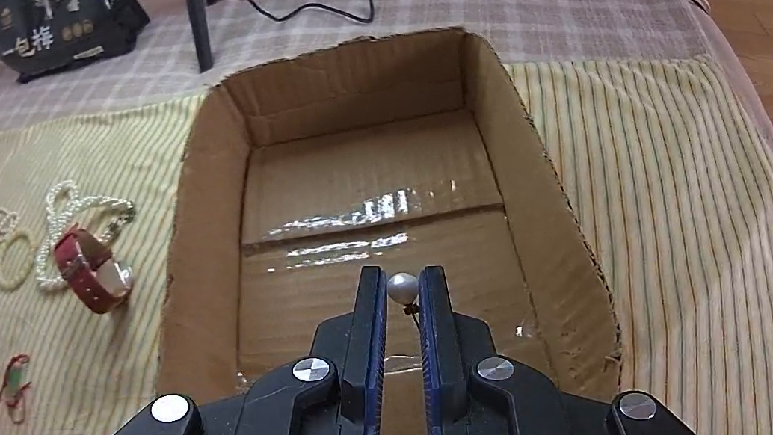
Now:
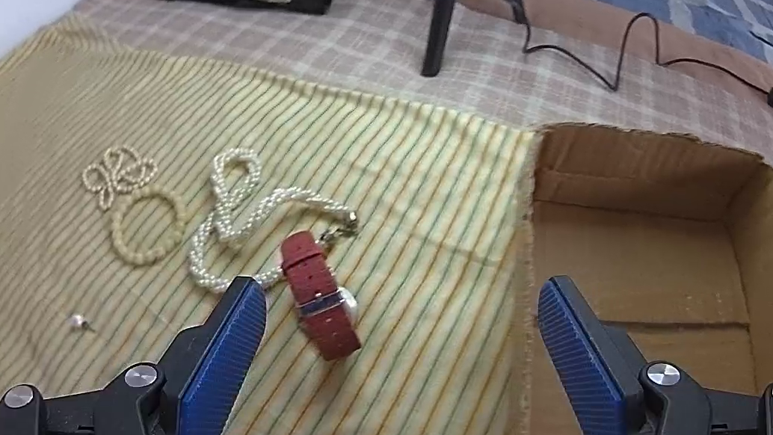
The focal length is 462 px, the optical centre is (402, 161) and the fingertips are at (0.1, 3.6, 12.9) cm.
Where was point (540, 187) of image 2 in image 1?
[253, 134]
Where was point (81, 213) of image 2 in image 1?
out of view
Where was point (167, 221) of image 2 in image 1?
[26, 251]
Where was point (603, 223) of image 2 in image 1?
[322, 147]
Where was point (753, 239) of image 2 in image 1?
[486, 114]
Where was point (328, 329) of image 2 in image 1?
[90, 296]
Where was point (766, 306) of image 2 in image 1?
[507, 179]
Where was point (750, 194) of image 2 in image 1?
[472, 70]
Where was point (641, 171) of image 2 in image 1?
[337, 88]
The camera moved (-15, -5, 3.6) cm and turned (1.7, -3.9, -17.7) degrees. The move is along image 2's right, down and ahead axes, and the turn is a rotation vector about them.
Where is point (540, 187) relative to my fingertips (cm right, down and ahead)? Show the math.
In image 1: (253, 134)
Lens distortion: small
With the camera's turn undone = (253, 134) rotated by (-1.7, 3.9, 17.7) degrees = (300, 110)
Parallax in x = 300 − 540 = -240 px
Pixels from centre = 300 − 402 = -102 px
Depth = (focal length × move right − pixels from centre × move ahead) / parallax = (462 × (-15) − (-102) × 3.6) / (-240) = (-6930 − (-367.2)) / (-240) = -6562.8 / (-240) = 27.3 cm
Right of the camera ≈ 8.4 cm
Down from the camera ≈ 1.5 cm
Offset = (right, down, depth) − fingertips = (8.4, 1.5, 27.3) − (0.1, 3.6, 12.9) = (8.3, -2.1, 14.4) cm
Between the fingers? no
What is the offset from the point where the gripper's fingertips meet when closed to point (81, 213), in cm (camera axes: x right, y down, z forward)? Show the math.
In image 1: out of view, so can't triangulate
Depth by eye ≈ 26.6 cm
Right of the camera ≈ -22.5 cm
Down from the camera ≈ 3.6 cm
Offset = (right, down, depth) − fingertips = (-22.5, 3.6, 26.6) − (0.1, 3.6, 12.9) = (-22.6, 0.0, 13.7) cm
Between the fingers? no
